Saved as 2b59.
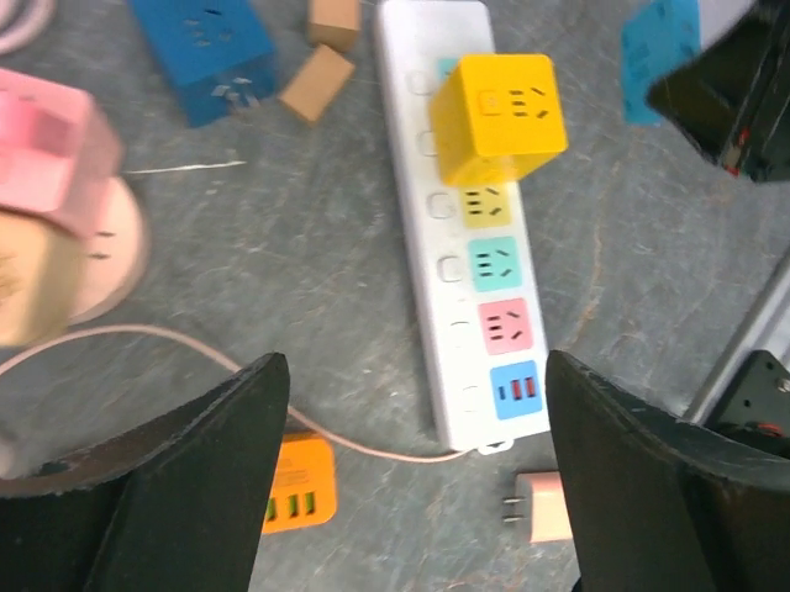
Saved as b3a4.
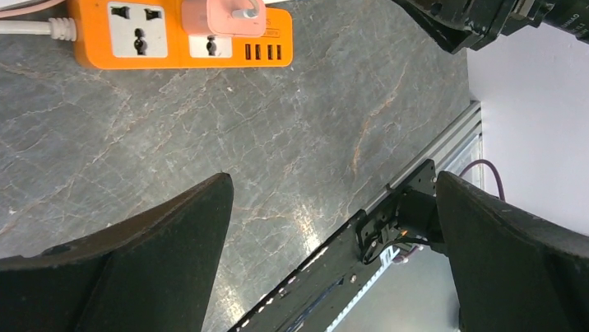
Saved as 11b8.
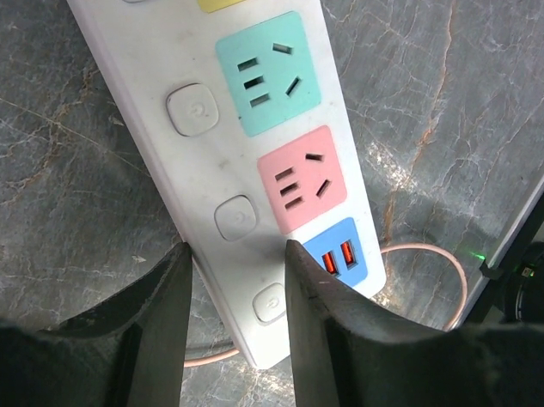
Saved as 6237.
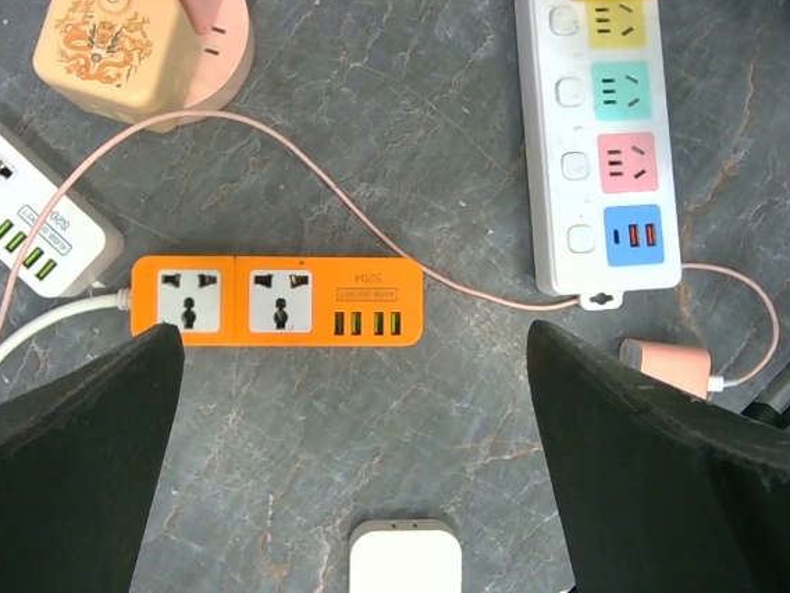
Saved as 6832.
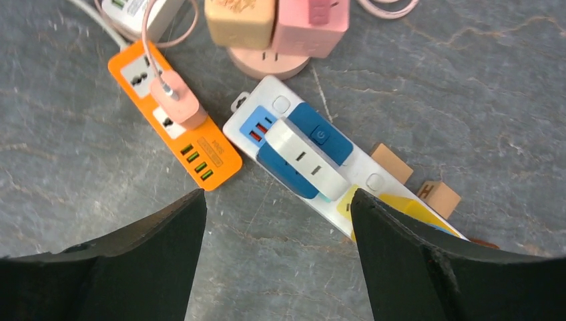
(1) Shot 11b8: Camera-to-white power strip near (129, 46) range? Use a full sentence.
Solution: The depth at the white power strip near (129, 46) is 10.7 centimetres.
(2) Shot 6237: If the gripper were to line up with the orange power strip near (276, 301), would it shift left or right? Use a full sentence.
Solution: The orange power strip near (276, 301) lies to the gripper's left.
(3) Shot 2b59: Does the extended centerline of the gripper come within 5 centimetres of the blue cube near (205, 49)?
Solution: no
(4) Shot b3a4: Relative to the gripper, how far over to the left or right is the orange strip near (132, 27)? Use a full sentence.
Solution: The side offset from the fingertips to the orange strip near (132, 27) works out to 12.8 centimetres left.
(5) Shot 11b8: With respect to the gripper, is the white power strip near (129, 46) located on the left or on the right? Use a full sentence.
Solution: The white power strip near (129, 46) lies to the gripper's left.
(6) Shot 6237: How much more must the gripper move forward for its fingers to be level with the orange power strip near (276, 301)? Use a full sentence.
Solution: Along the gripper's pointing direction, the orange power strip near (276, 301) lies ahead of the fingertips by 11.1 centimetres.
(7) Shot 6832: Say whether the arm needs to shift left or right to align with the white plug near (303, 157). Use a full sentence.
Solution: To line up with the white plug near (303, 157), the gripper must shift right.
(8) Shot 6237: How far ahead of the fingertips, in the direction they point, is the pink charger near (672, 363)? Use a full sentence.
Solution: The remaining forward travel before the fingers are even with the pink charger near (672, 363) is 9.3 centimetres.
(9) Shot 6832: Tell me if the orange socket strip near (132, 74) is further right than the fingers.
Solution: no
